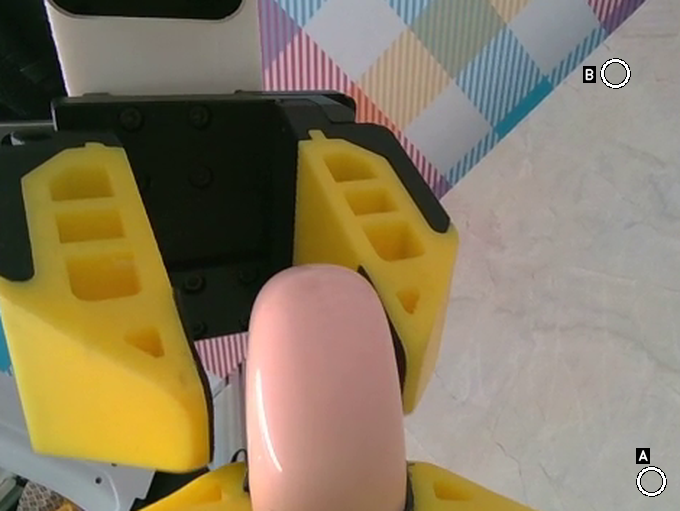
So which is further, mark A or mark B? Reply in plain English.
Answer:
Of mark A and mark B, the one sitting further away is mark B.
